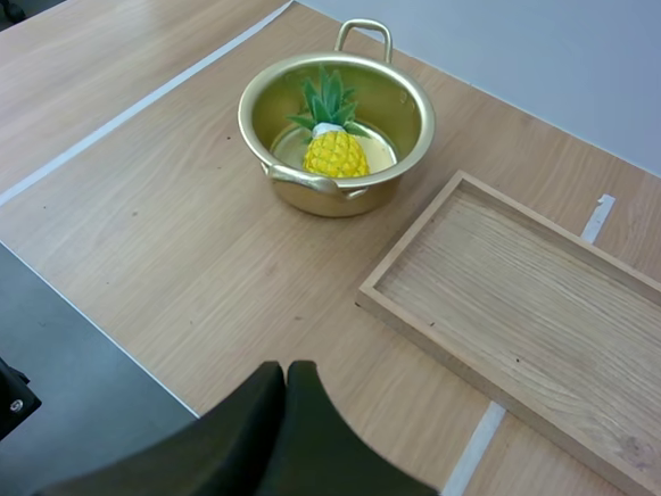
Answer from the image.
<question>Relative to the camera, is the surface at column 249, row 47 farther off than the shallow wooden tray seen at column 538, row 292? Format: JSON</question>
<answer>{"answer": true}</answer>
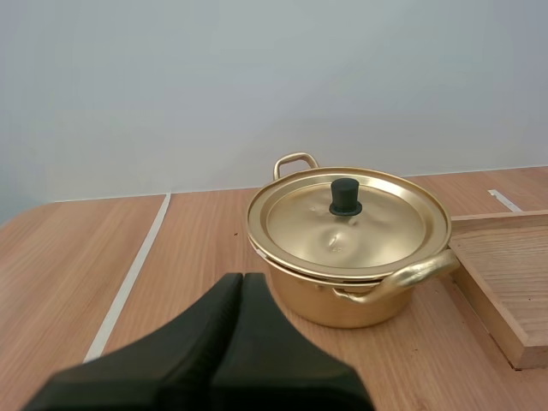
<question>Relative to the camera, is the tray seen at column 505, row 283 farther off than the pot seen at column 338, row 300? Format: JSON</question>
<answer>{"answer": true}</answer>
